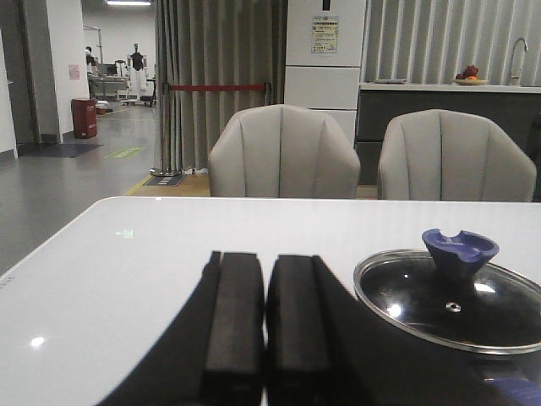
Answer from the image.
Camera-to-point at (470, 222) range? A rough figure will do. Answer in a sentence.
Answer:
It's roughly 811 mm from the lens.
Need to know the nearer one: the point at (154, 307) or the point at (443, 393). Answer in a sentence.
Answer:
I'd say the point at (443, 393).
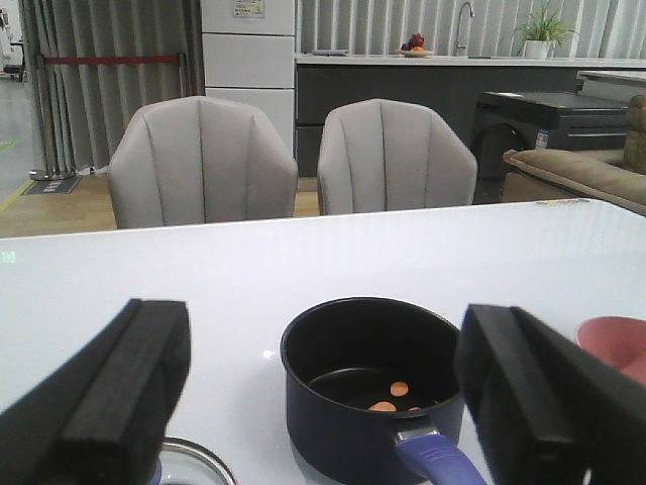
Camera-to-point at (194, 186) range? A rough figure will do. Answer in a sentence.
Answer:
It's roughly 1329 mm from the lens.
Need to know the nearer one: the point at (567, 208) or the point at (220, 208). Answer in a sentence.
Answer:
I'd say the point at (567, 208).
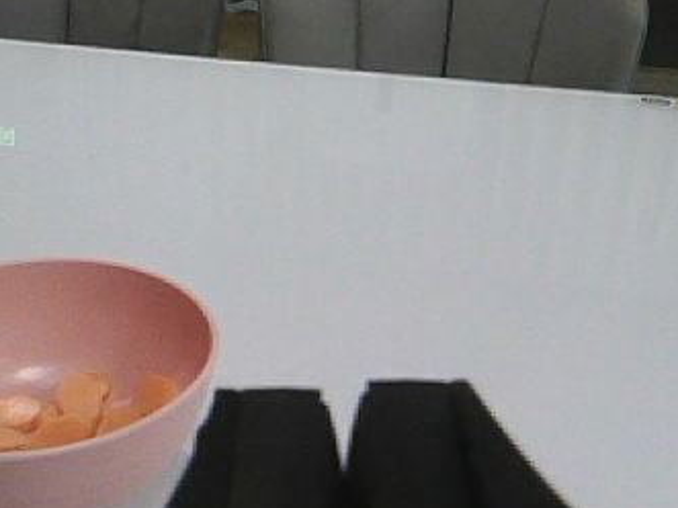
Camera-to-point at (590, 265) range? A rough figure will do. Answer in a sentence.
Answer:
It's roughly 582 mm from the lens.
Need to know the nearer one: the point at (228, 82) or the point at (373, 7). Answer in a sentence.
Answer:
I'd say the point at (228, 82).
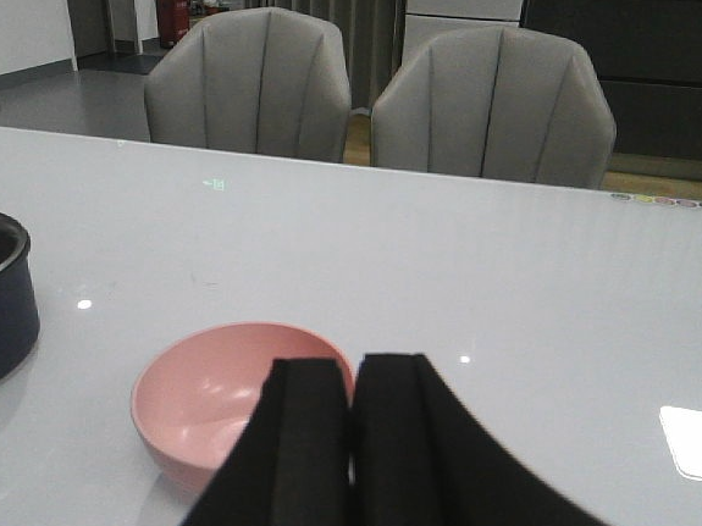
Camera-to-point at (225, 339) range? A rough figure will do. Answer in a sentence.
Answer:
It's roughly 431 mm from the lens.
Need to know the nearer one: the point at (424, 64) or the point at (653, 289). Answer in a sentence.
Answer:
I'd say the point at (653, 289).
